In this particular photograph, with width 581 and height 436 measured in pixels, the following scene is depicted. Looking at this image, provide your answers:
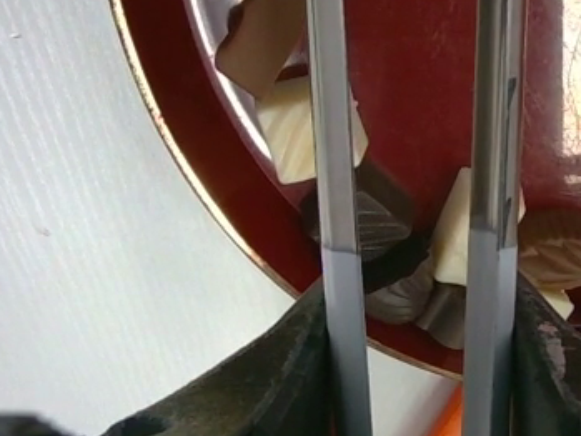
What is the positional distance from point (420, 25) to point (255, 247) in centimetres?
7.6

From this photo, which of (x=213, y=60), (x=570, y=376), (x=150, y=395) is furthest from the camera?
(x=150, y=395)

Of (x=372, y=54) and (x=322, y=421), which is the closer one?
(x=322, y=421)

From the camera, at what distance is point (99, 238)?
0.779 feet

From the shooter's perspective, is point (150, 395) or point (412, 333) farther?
point (150, 395)

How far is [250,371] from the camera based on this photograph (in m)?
0.095

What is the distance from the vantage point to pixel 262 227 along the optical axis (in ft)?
0.681

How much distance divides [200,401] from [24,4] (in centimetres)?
14.6

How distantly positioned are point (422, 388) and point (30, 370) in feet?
0.452

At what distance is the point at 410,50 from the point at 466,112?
0.083ft

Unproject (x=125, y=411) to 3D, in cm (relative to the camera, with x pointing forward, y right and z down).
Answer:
(28.0, -5.8, 7.0)

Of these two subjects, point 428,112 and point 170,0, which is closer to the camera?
point 170,0

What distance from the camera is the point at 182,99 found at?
7.37 inches

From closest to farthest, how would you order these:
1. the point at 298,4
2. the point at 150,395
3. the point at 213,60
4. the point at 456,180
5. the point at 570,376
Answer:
the point at 570,376, the point at 298,4, the point at 213,60, the point at 456,180, the point at 150,395

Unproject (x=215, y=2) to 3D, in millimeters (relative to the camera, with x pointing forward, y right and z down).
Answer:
(187, -18, -55)

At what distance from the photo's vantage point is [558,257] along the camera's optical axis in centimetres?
21.6

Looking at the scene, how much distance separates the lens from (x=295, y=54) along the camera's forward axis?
188 millimetres

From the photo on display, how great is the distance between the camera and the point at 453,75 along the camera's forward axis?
0.200 meters

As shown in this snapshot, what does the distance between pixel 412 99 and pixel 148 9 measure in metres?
0.075

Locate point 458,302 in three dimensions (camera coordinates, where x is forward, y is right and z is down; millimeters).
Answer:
(222, 53, 27)

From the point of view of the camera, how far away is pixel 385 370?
0.269m

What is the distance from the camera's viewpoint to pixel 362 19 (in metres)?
0.192

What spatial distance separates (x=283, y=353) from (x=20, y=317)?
0.177m
